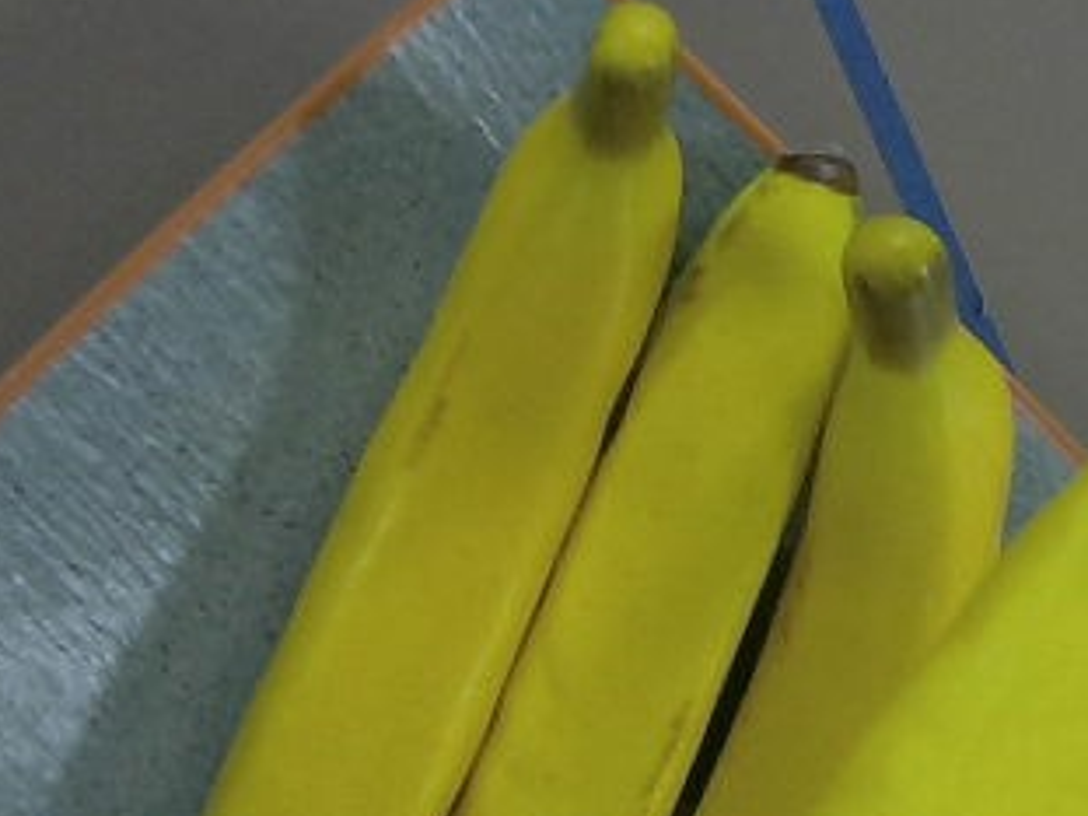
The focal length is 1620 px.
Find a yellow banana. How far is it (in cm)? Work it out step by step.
Pixel: (659, 576)
Edge pixels: (514, 672), (695, 745)
Size in pixels = √((695 - 514)² + (745 - 672)²) = 195 px
True size ≈ 3.3 cm
Distance from the camera = focal length · true size / size in pixels = 1620 · 3.3 / 195 = 27.4 cm
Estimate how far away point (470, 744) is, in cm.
27.1
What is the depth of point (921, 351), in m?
0.272
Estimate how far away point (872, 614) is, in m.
0.284
